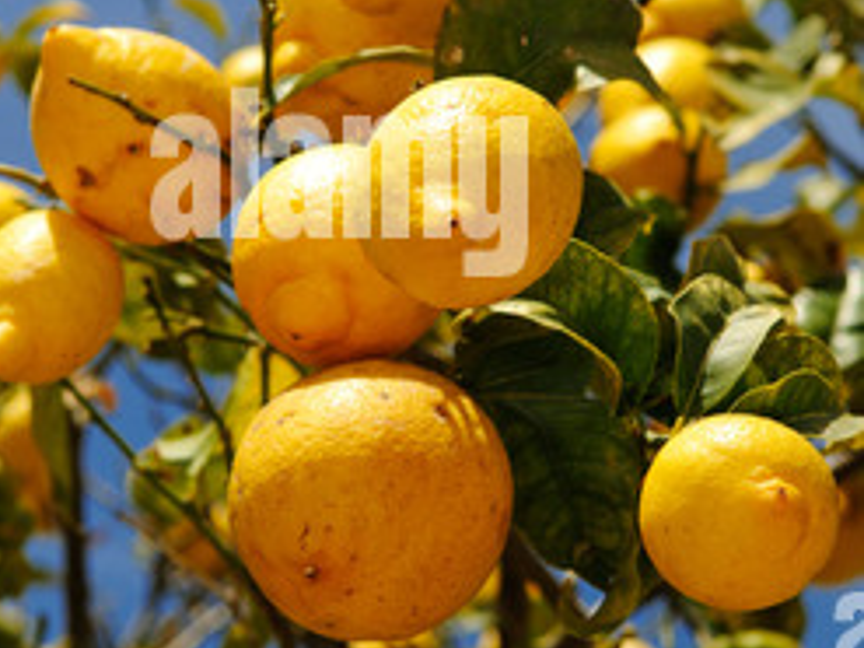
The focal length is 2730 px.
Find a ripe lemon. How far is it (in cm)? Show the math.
Position in the image: (372, 499)
Endpoints: (264, 593), (480, 408)
Size in the image = sqrt((480 - 264)^2 + (593 - 408)^2) = 284 px
Real size: about 7.4 cm
Distance from the camera = focal length * real size / size in the image = 2730 * 7.4 / 284 = 71.1 cm
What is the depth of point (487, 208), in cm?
69.4
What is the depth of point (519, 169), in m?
0.701
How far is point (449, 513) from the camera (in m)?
0.712
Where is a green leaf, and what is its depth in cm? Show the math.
Position in the image: (557, 443)
Endpoints: (505, 309), (624, 611)
Size in the image = sqrt((624 - 505)^2 + (611 - 309)^2) = 325 px
Real size: about 9.2 cm
Distance from the camera = focal length * real size / size in the image = 2730 * 9.2 / 325 = 77.3 cm
